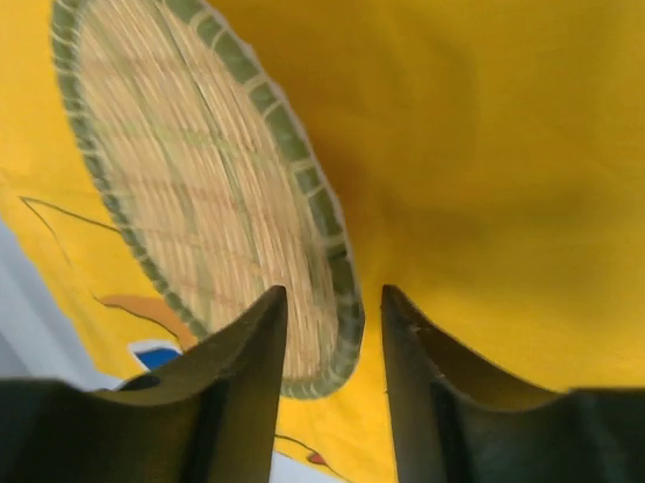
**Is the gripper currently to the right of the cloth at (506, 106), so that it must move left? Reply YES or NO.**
NO

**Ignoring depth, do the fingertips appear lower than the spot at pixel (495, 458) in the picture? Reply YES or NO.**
NO

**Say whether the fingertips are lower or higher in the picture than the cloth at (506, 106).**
lower

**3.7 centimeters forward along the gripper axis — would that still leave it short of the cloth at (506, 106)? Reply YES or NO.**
NO

